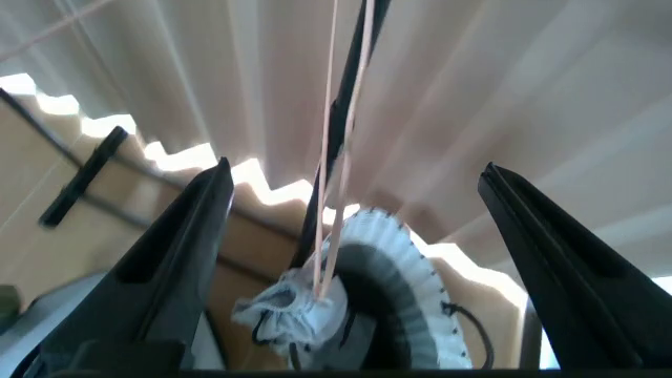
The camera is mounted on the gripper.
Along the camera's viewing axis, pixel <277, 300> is 57.5 centimeters out.
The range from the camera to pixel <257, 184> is 112.1 centimeters.
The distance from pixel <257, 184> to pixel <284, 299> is 60.7 centimeters.
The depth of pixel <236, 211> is 109.8 centimeters.
